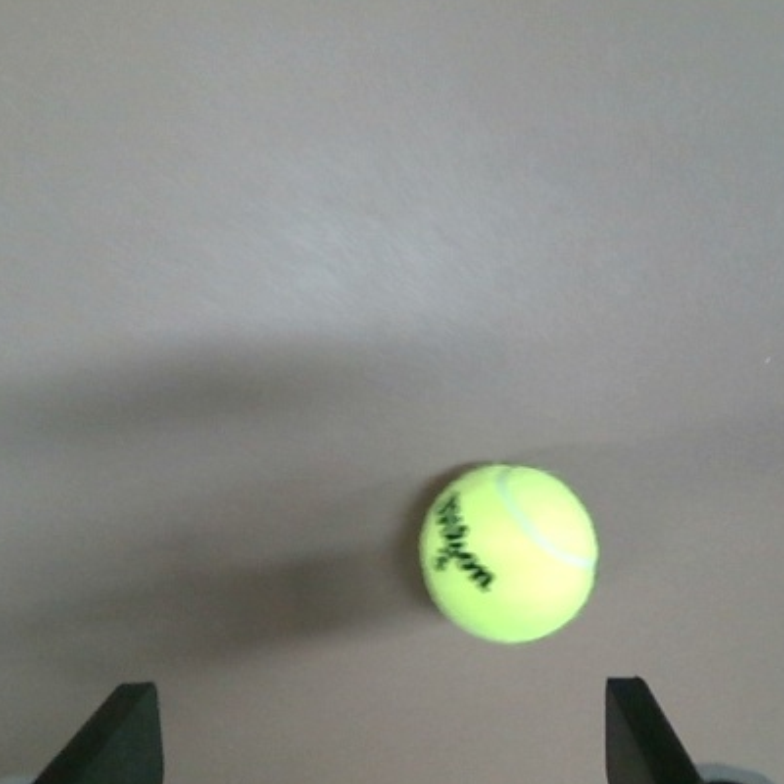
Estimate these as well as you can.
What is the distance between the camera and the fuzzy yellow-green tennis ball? roughly 27.5 centimeters
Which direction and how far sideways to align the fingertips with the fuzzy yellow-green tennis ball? 4.0 centimeters right
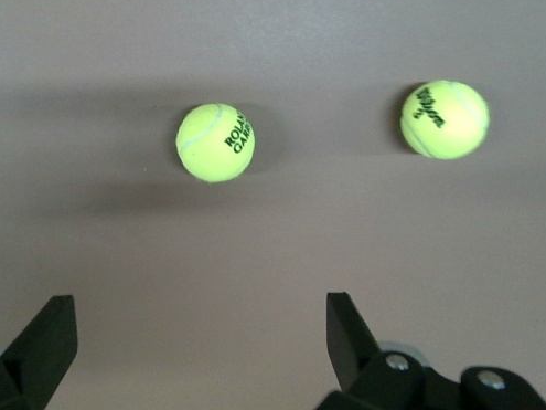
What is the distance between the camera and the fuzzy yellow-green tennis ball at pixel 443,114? roughly 34.4 centimeters
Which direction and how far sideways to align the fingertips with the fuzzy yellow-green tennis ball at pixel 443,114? 18.6 centimeters right
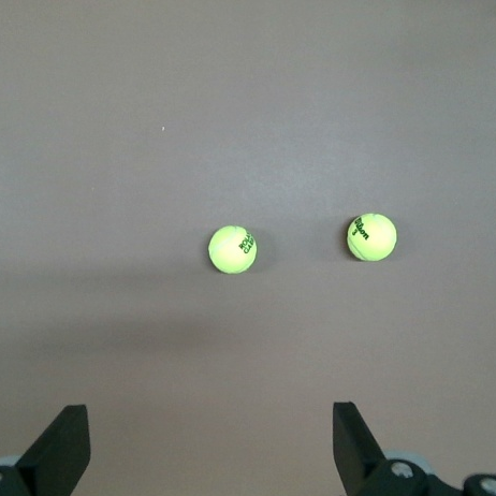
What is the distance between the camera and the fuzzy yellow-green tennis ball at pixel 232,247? roughly 55.9 centimeters
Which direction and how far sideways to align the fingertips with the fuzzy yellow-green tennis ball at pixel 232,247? 0.6 centimeters right
